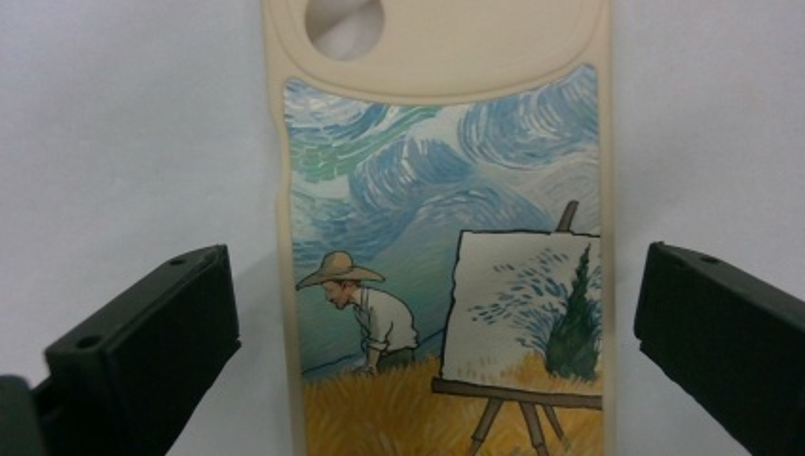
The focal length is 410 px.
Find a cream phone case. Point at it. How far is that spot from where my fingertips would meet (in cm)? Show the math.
Where the fingertips would meet: at (437, 255), depth: about 11.4 cm
Cream phone case: at (445, 202), depth: about 10.3 cm
Ahead = object depth - fingertip depth = 10.3 - 11.4 = -1.1 cm
Right of the fingertips: about 0.1 cm
Down from the fingertips: about -1.4 cm
Distance = sqrt(ahead^2 + right^2 + down^2) = sqrt((-1.1)^2 + 0.1^2 + (-1.4)^2) = 1.8 cm
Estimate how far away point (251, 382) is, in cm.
11.3
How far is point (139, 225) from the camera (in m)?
0.11
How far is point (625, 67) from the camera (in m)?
0.11
